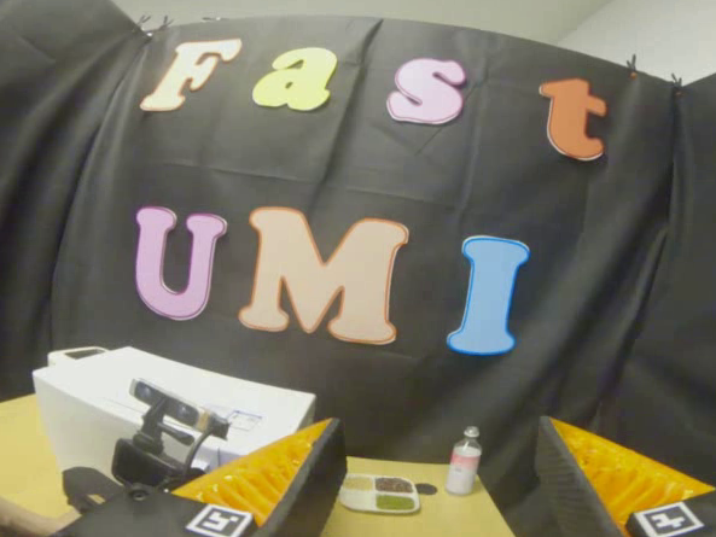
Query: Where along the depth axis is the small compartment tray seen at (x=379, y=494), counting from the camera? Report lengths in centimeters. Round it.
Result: 66
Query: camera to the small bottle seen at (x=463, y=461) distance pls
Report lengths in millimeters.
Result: 690
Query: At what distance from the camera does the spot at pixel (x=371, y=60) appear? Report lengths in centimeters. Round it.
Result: 90
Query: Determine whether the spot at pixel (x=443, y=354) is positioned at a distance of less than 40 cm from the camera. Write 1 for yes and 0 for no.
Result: 0
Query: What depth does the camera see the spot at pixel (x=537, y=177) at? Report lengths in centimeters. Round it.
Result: 82
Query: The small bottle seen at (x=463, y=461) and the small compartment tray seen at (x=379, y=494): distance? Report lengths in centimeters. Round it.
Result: 19
